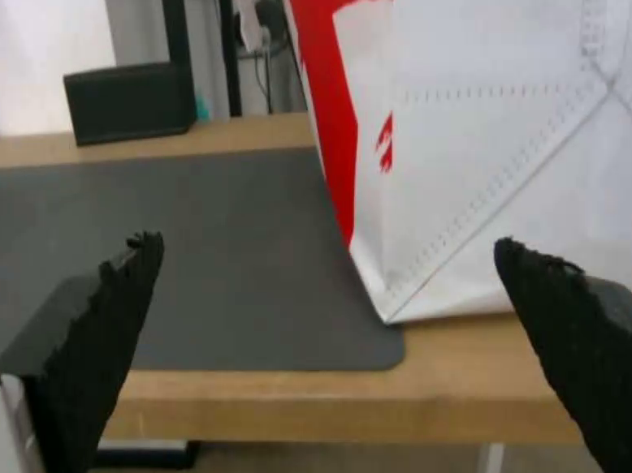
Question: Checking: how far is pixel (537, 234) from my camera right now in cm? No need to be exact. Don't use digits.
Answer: Twenty-five centimetres

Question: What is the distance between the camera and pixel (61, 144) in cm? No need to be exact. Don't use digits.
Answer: Seventy-seven centimetres

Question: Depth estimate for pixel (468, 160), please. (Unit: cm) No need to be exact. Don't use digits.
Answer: Twenty-three centimetres

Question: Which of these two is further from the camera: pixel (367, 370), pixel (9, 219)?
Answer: Pixel (9, 219)

